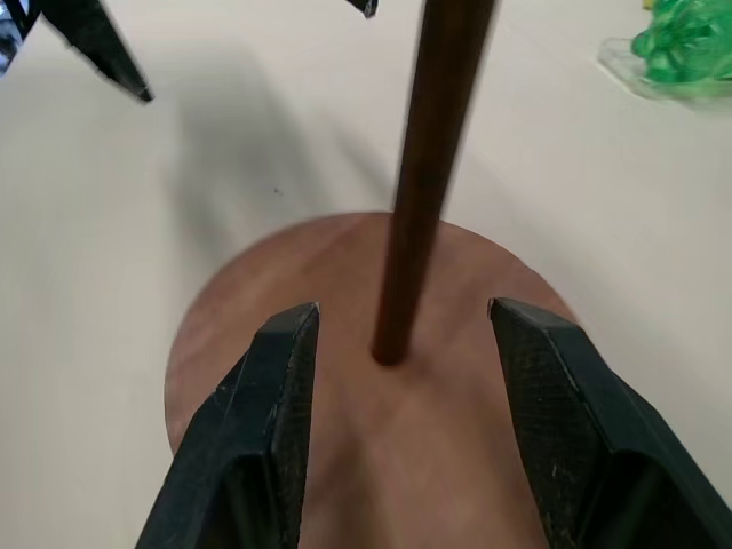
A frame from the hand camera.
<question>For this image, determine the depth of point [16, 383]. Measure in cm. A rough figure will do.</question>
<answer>roughly 15 cm</answer>
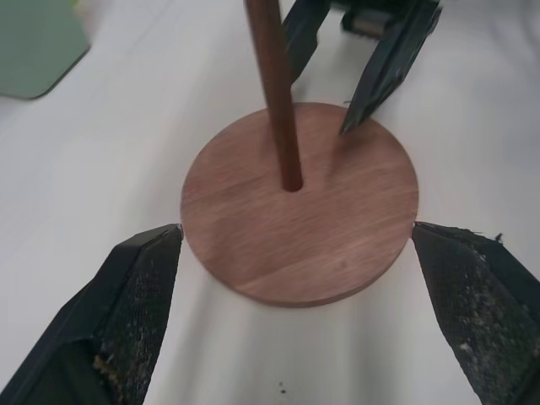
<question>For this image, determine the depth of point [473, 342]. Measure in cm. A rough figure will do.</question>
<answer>roughly 7 cm</answer>
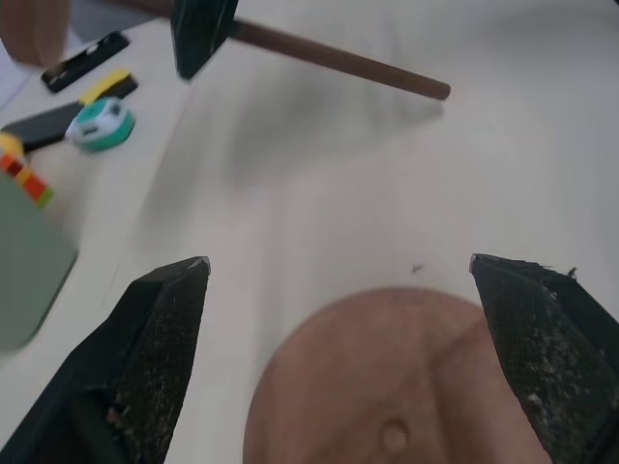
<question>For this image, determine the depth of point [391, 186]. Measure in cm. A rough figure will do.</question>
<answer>roughly 25 cm</answer>
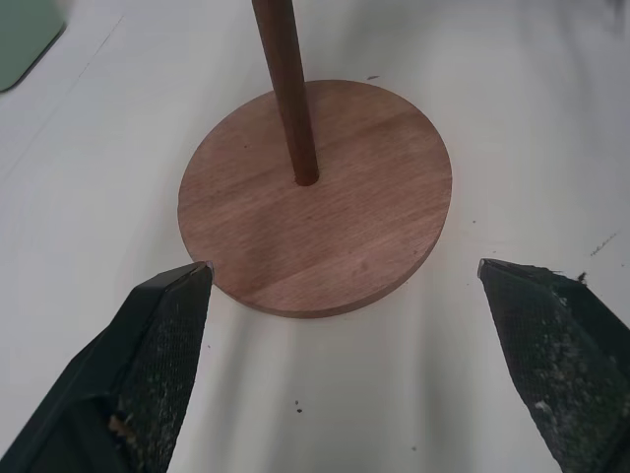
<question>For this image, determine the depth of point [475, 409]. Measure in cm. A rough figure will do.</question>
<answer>roughly 15 cm</answer>
